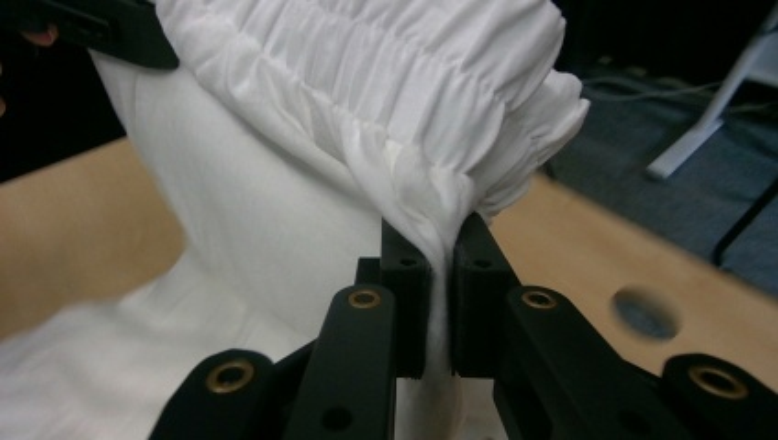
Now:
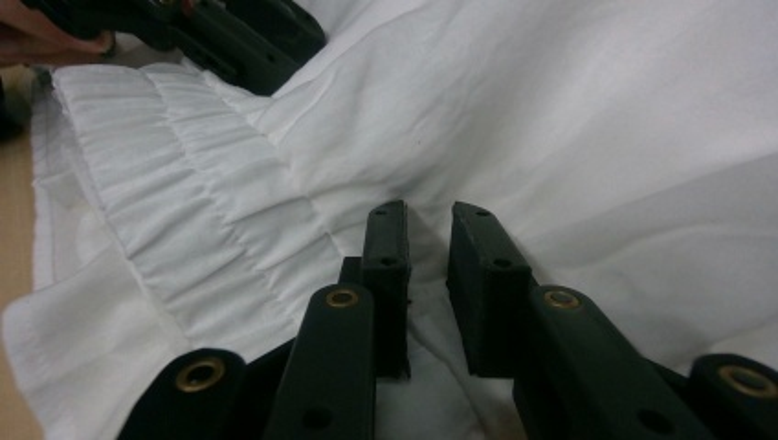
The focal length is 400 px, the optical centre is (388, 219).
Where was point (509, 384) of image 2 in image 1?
on the gripper
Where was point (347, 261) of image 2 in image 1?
on the gripper
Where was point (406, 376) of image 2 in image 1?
on the gripper
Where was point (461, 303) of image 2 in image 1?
on the gripper
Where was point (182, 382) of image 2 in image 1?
on the gripper
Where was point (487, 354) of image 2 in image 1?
on the gripper
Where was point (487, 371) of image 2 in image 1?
on the gripper
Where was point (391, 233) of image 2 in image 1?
on the gripper
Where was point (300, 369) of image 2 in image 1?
on the gripper
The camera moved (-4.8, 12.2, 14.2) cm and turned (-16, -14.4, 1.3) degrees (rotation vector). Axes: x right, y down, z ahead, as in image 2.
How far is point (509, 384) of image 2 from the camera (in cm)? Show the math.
Same point in image 1: it moves with the camera, so can't triangulate
Depth ≈ 8.0 cm
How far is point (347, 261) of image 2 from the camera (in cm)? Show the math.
Same point in image 1: it moves with the camera, so can't triangulate
Depth ≈ 9.5 cm
